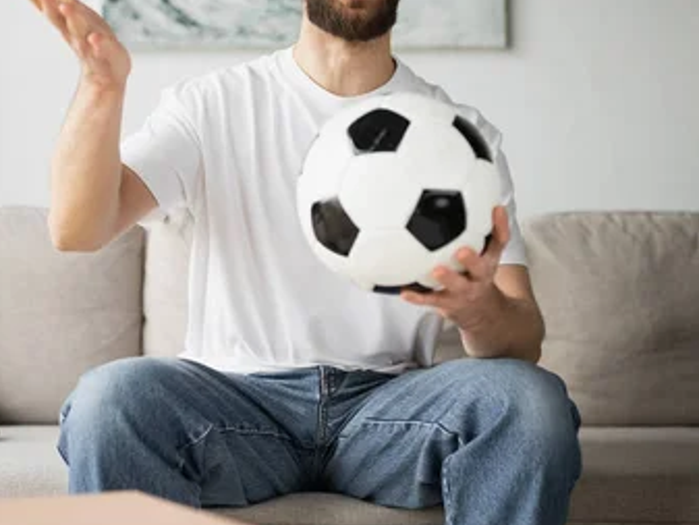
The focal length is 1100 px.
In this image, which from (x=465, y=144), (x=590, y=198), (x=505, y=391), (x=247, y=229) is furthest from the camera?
(x=590, y=198)

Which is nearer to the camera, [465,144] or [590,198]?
[465,144]

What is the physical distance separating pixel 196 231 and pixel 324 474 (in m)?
0.38

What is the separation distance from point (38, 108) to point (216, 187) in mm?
1409

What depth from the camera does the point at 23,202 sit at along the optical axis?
108 inches

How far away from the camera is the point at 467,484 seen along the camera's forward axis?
1.27 m

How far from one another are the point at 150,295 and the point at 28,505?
59.9 inches

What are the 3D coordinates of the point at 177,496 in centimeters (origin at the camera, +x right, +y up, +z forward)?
(-19, -26, 122)

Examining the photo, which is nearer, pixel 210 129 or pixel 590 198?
pixel 210 129

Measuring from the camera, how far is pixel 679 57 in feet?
9.56

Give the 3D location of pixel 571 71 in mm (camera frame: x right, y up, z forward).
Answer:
(571, 494, 2883)

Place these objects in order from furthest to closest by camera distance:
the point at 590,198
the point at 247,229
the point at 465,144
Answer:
the point at 590,198, the point at 247,229, the point at 465,144

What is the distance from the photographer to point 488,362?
52.3 inches

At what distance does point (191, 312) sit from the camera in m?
1.54

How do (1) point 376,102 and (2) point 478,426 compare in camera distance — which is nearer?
(1) point 376,102

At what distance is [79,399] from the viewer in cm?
121

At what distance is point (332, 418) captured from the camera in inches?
55.2

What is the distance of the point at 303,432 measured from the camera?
4.60ft

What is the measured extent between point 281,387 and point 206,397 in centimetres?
13

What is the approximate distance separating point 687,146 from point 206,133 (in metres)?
1.73

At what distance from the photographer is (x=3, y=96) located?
276 centimetres

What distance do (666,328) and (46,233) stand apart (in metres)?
1.21

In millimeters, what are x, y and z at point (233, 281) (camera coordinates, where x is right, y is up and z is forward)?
(-159, -26, 1498)
